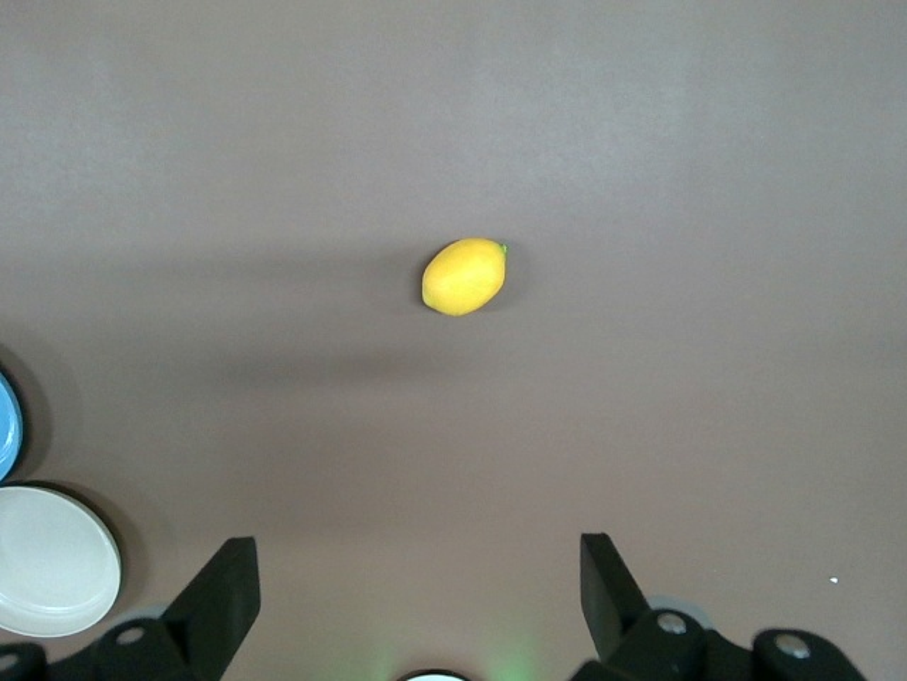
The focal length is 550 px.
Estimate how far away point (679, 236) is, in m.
0.535
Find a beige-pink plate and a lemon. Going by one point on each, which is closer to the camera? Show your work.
Beige-pink plate: at (50, 561), depth ≈ 63.8 cm
Lemon: at (462, 277), depth ≈ 49.6 cm
Depths: 49.6 < 63.8
Closer to the camera: lemon
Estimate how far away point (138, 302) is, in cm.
56.5
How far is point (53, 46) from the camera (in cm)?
49.6
